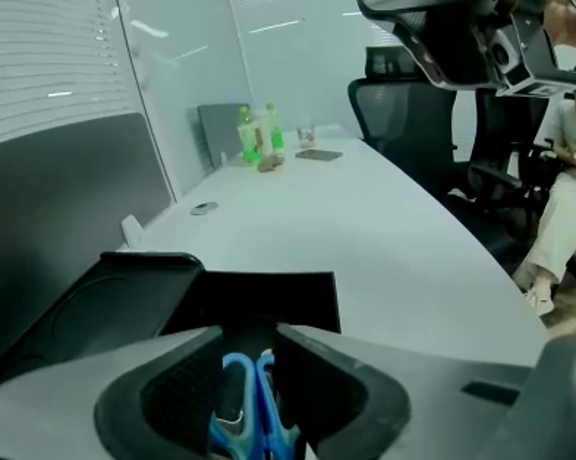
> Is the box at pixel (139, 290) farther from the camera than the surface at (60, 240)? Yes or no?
no
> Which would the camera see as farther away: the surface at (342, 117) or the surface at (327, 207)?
the surface at (342, 117)
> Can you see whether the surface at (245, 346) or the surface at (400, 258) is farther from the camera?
the surface at (400, 258)
